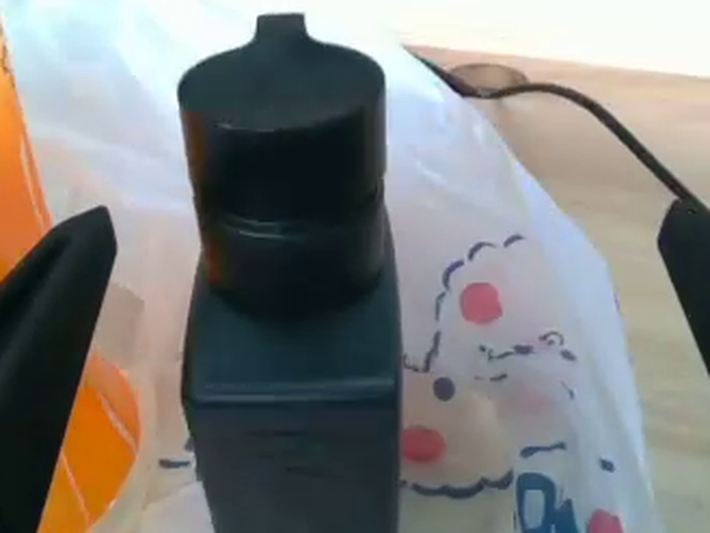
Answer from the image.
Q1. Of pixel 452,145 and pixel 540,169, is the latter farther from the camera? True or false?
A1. true

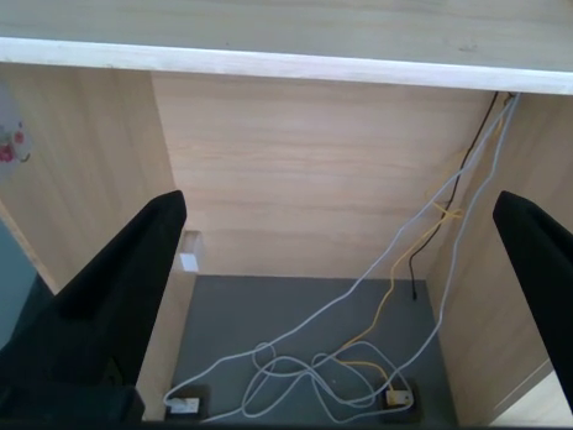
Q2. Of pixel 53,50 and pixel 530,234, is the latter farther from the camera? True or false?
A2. false

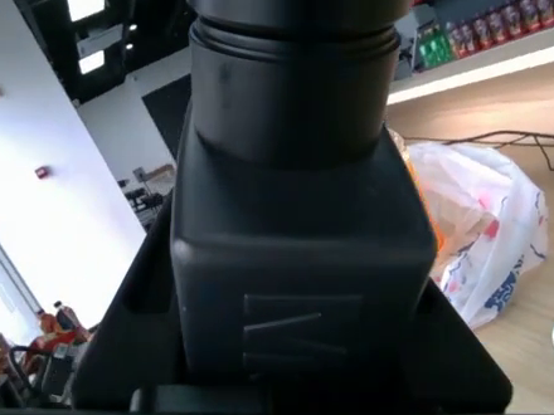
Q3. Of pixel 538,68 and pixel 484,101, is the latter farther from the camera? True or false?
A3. true

